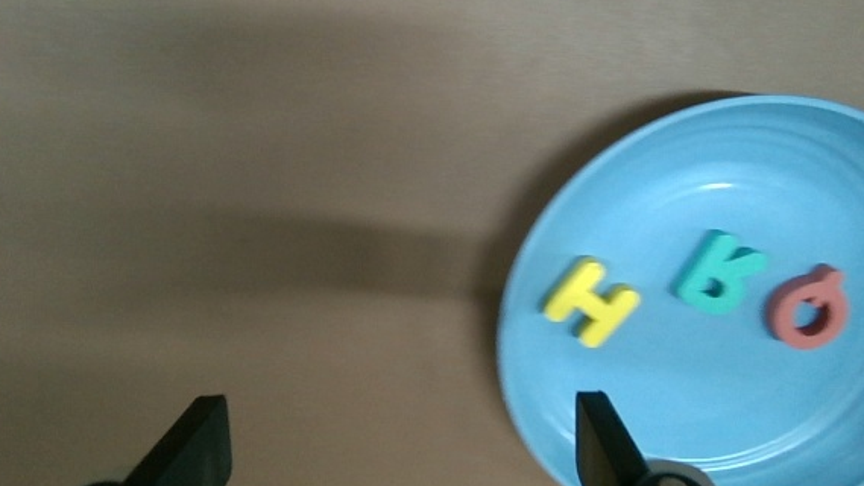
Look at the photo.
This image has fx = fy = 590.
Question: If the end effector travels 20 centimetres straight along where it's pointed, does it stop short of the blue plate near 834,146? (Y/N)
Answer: N

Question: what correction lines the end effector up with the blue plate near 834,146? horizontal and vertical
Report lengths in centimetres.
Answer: Right by 16.9 centimetres and up by 6.7 centimetres

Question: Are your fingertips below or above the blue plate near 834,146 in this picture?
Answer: Below

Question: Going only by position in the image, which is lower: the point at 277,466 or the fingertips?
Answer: The point at 277,466

